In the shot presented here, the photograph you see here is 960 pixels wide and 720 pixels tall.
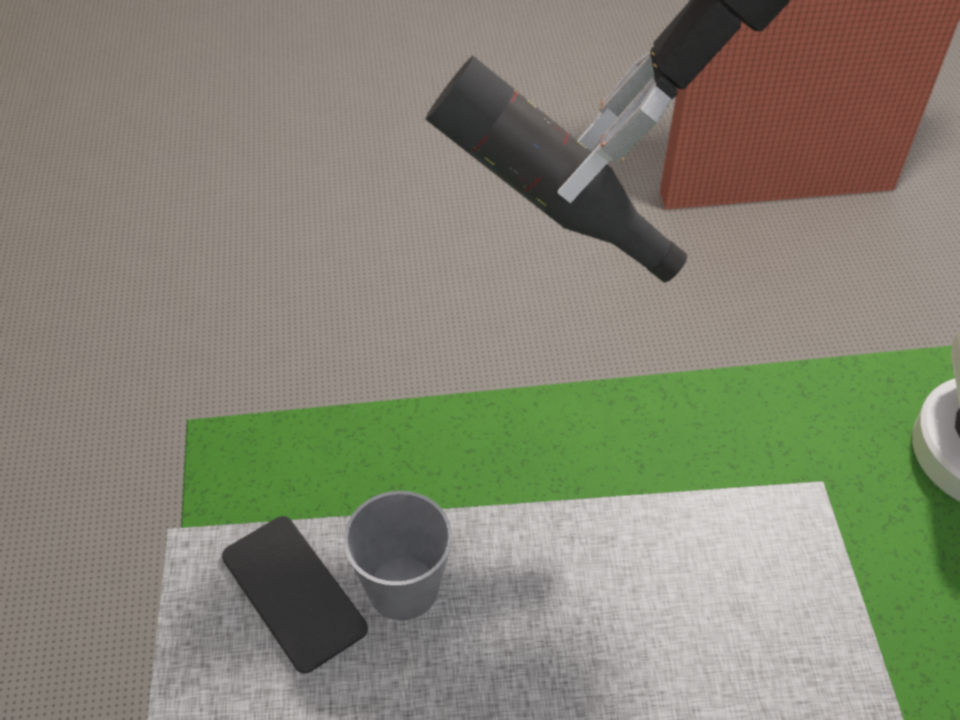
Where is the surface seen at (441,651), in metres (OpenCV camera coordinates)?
(-0.032, 0.242, 0.923)

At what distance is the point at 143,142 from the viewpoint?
8.009ft

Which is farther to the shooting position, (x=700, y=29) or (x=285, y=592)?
(x=285, y=592)

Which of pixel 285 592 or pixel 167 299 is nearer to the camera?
pixel 285 592

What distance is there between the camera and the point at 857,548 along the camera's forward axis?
38.90 inches

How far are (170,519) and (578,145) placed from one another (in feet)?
3.980

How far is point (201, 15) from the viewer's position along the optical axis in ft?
9.038

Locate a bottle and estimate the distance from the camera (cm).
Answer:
(545, 165), 83.7 cm

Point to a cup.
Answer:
[399, 552]

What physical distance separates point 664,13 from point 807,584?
82.59 inches

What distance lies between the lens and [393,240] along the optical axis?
2247 millimetres

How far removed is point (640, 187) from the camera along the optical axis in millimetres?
2353

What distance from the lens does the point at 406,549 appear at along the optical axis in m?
0.967

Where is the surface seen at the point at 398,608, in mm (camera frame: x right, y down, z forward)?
(-67, 204, 914)

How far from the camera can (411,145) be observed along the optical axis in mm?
2438

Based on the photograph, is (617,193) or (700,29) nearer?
(700,29)

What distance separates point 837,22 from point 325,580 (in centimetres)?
152.5

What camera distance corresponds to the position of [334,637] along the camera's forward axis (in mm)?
922

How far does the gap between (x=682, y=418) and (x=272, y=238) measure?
135.7 cm
